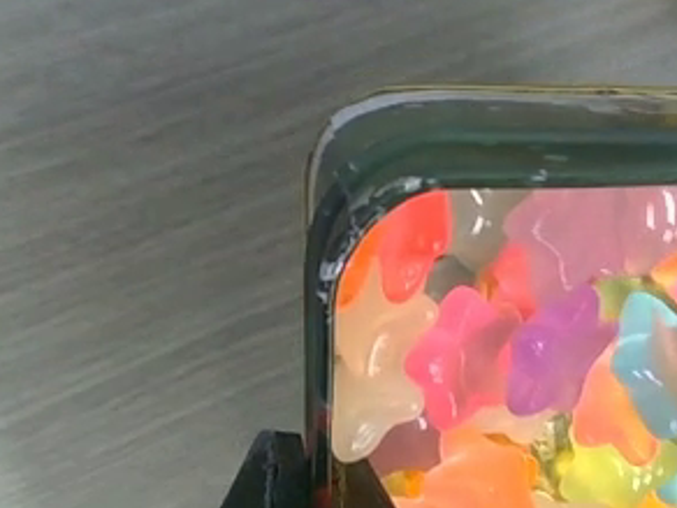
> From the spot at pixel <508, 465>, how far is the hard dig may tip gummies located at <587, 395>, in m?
approx 0.018 meters
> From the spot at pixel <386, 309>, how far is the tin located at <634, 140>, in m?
approx 0.043 meters
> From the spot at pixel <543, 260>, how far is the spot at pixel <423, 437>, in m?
approx 0.034 meters
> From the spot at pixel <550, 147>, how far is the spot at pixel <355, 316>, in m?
approx 0.038 meters
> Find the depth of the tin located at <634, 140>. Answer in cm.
Roughly 12.1 centimeters.
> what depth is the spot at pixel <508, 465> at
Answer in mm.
Maybe 151 millimeters.
